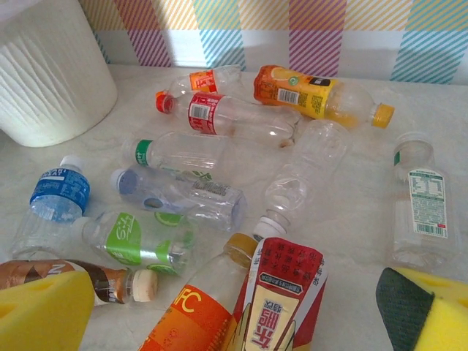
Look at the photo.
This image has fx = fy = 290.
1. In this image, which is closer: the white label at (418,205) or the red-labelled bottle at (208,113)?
The white label
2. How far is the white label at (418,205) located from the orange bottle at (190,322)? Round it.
9 inches
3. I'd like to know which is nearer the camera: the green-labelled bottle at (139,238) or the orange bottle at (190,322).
The orange bottle
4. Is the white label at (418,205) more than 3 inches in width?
No
